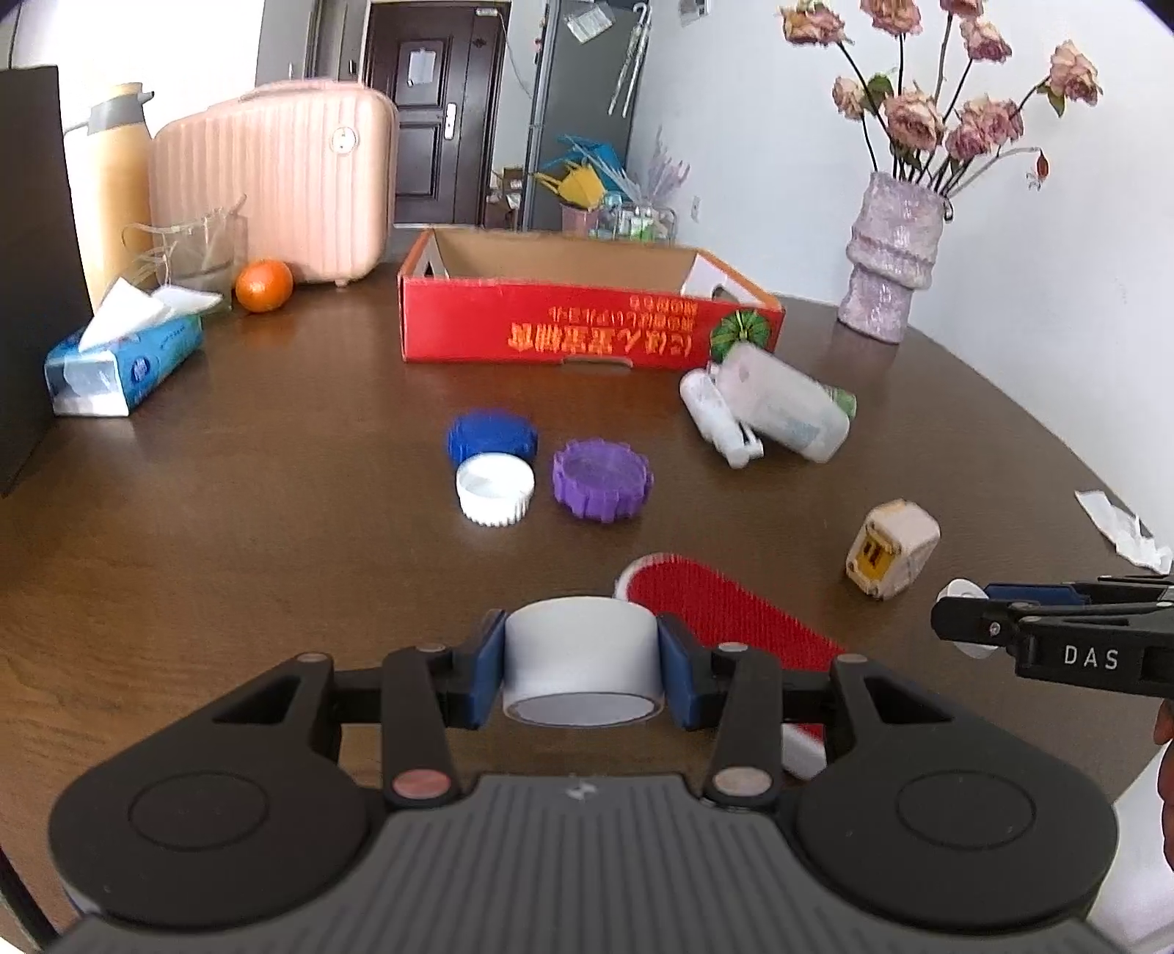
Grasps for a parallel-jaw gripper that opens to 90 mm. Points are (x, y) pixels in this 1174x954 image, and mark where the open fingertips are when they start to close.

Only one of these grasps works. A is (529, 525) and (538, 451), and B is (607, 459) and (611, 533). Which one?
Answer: B

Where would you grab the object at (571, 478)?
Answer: [[533, 479], [666, 503]]

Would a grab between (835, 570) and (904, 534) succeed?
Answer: Yes

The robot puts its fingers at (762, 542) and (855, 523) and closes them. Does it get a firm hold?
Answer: No

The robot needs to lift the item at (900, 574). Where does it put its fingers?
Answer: [[843, 528], [925, 597]]

